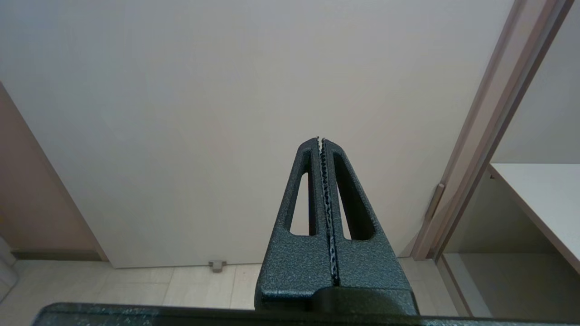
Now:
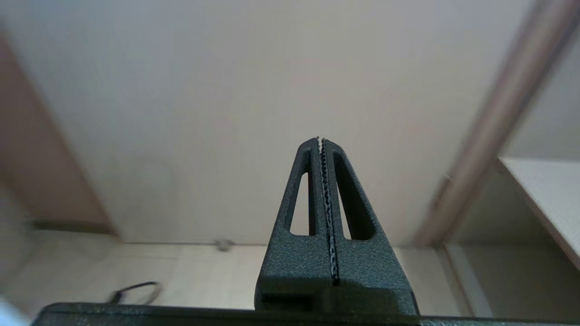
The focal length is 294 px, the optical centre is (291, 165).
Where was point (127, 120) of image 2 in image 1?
[114, 142]
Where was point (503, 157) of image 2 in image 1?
[495, 164]
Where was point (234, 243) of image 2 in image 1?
[228, 264]
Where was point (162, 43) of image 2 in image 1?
[148, 63]
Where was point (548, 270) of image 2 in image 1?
[547, 275]
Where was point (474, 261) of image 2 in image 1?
[473, 270]
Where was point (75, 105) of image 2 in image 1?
[60, 129]
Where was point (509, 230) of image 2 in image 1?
[505, 236]
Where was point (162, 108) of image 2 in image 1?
[150, 128]
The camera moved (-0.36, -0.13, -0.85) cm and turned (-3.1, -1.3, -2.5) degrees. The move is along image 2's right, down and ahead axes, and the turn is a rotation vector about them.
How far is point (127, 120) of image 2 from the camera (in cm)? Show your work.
Same point in image 1: (114, 142)
Lens distortion: small
With the camera's turn undone = (114, 142) rotated by (3.1, 1.3, 2.5) degrees = (123, 119)
Disparity in x = 123 - 127 = -4 px, too small to triangulate
Estimated depth ≈ 64.5 cm
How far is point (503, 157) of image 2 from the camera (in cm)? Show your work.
Same point in image 1: (495, 164)
Lens distortion: small
With the camera's turn undone = (495, 164) rotated by (3.1, 1.3, 2.5) degrees = (505, 157)
Disparity in x = 505 - 503 = 2 px, too small to triangulate
Estimated depth ≈ 63.0 cm
